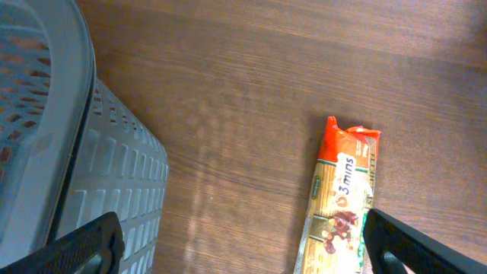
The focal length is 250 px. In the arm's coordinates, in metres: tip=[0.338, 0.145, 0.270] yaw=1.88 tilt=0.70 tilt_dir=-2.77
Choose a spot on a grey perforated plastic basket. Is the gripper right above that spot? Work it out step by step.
Grey perforated plastic basket: pixel (102, 170)
Where the gripper would land: (254, 205)
Gap right in the picture ~ -0.102 m
Gap up in the picture ~ 0.027 m
Picture right, in the arm's axes = (cos(yaw), sin(yaw)) = (cos(1.88), sin(1.88)) = (-0.304, 0.953)
Picture up, in the arm's axes = (-sin(yaw), cos(yaw)) = (-0.953, -0.304)
Move = gap right * picture right + gap up * picture up = -0.102 * (-0.304, 0.953) + 0.027 * (-0.953, -0.304) = (0.005, -0.105) m
Goal = tip + move = (0.338, 0.145) + (0.005, -0.105) = (0.343, 0.040) m
Length of the move = sqrt(0.005**2 + (-0.105)**2) = 0.105 m
Lined up (within 0.02 m)? 0.105 >= 0.02, so no
